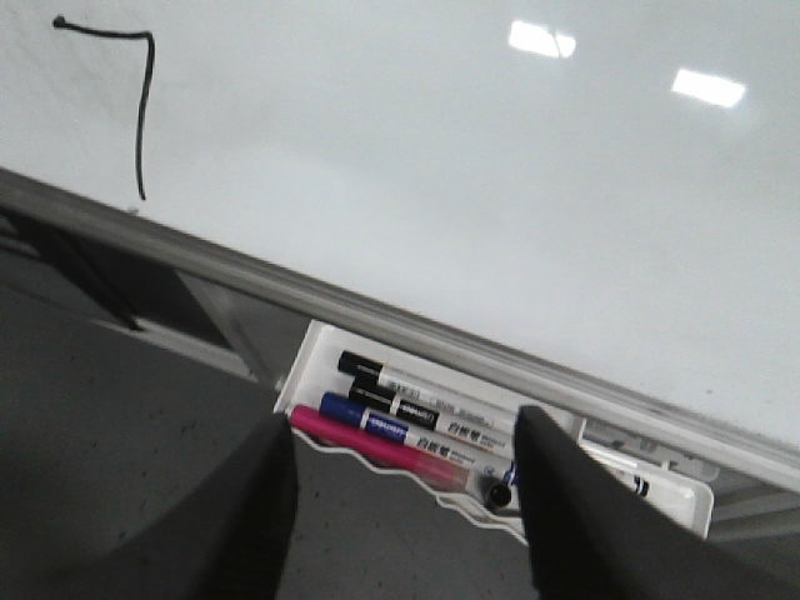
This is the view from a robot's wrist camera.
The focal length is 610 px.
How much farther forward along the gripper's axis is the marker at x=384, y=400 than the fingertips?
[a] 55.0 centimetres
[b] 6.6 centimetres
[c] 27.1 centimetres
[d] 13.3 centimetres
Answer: [c]
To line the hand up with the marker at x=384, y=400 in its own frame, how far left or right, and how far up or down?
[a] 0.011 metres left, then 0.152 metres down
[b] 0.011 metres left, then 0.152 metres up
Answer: [a]
